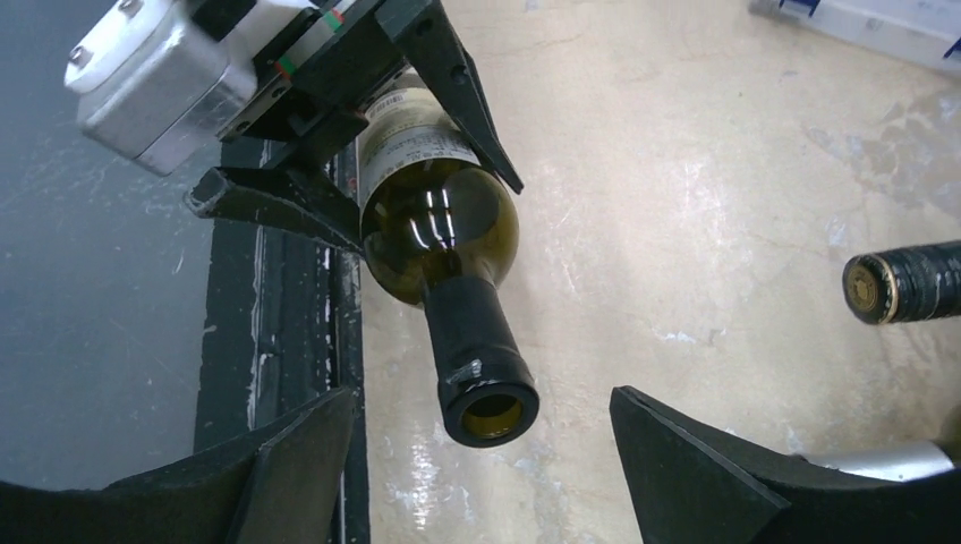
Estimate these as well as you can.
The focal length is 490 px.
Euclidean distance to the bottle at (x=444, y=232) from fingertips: 0.078 meters.
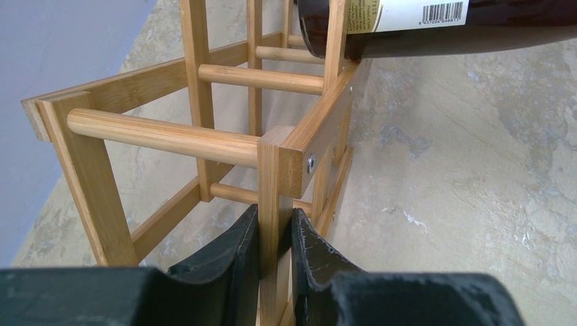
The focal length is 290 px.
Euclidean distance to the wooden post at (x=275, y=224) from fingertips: 0.031 meters.
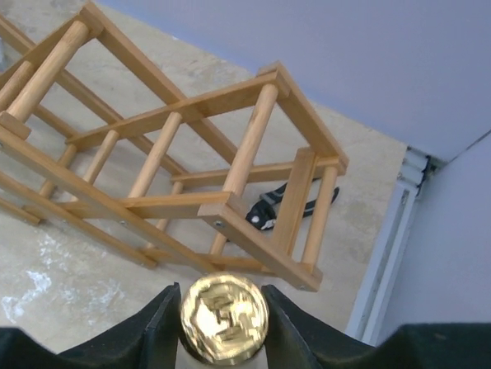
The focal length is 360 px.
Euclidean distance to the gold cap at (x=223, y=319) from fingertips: 0.031 meters.
